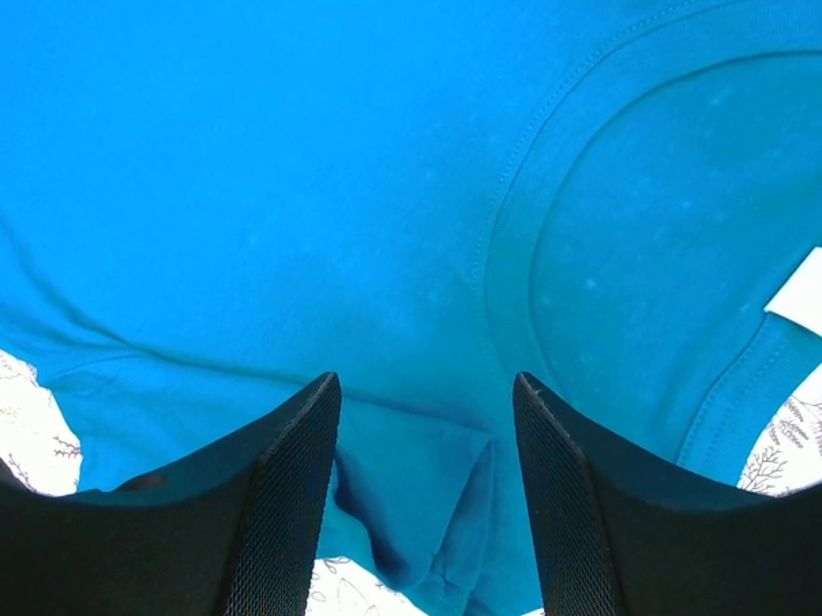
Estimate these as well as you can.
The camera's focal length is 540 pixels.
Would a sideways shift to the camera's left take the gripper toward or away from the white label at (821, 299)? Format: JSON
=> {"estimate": "away from"}
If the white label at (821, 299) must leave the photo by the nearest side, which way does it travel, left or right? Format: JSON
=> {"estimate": "right"}
